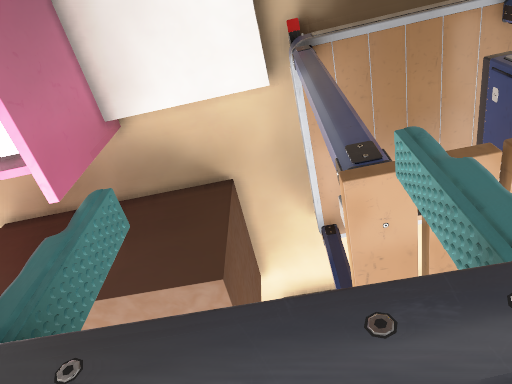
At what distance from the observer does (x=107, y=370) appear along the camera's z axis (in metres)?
0.061

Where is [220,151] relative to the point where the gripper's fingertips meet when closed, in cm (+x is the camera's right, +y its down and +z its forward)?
(-11.4, -12.7, 108.6)

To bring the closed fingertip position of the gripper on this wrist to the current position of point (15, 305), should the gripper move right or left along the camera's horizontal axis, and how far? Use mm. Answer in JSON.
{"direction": "left", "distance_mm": 62}

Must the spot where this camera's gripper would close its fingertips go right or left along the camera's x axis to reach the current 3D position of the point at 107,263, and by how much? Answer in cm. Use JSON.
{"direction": "left", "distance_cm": 5.3}

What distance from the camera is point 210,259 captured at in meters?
0.949

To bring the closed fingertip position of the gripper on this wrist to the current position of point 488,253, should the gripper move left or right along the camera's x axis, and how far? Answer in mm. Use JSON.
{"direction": "right", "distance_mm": 52}

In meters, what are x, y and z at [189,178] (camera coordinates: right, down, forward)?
(-0.224, -0.046, 1.289)

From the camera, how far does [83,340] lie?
0.068 meters

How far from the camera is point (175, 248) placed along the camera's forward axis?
1021 millimetres

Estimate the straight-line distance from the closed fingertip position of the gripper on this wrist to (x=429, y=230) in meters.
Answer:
0.271

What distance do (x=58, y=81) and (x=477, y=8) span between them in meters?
0.987

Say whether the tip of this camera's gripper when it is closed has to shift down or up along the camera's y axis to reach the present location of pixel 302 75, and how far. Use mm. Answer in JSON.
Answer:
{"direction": "up", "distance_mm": 221}

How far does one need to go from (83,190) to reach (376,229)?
118.4 centimetres

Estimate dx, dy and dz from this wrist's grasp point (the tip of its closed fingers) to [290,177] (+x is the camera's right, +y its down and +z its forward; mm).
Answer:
(118, -45, 1136)

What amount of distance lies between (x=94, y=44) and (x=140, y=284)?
2.039 ft

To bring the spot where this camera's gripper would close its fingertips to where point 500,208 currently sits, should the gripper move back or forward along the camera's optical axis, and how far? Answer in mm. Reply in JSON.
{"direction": "back", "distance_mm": 61}

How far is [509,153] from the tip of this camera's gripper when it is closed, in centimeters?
28.4

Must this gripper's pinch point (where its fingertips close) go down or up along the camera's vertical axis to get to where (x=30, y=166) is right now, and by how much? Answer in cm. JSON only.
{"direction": "up", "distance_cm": 4.7}

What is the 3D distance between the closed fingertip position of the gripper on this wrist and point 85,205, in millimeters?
64

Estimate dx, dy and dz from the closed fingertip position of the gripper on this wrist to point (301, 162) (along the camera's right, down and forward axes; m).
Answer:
(0.151, -0.093, 1.107)
